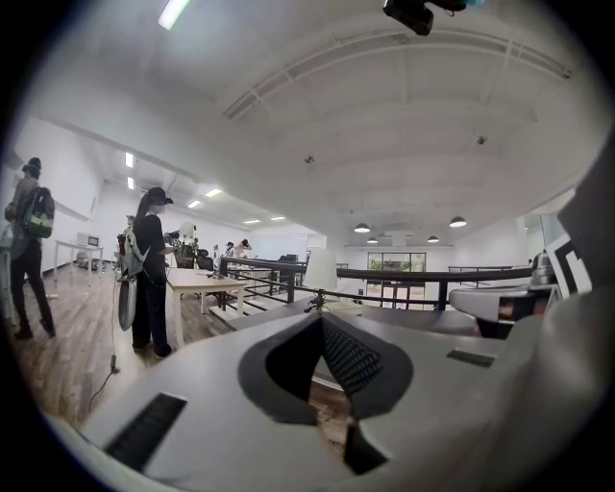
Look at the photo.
Is there a lamp in this image?
yes
What's the depth to pixel <296, 251>? I need it in meters. Round it.
4.9
